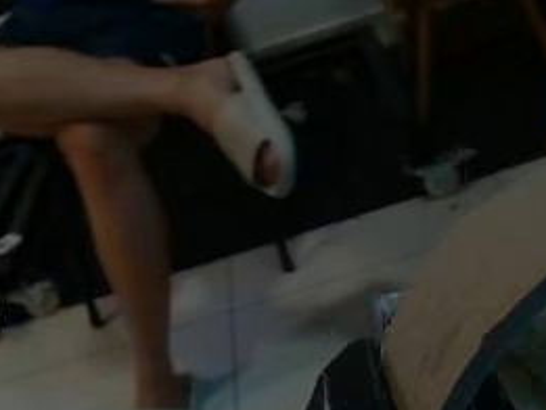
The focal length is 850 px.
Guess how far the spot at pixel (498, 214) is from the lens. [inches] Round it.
4 in

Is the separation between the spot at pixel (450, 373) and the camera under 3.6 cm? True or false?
False

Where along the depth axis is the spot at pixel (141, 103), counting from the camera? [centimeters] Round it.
112 cm

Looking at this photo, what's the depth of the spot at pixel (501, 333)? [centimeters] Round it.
7 cm

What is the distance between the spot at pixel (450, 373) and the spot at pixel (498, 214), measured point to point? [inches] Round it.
1 in

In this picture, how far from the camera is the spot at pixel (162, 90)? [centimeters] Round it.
111 cm

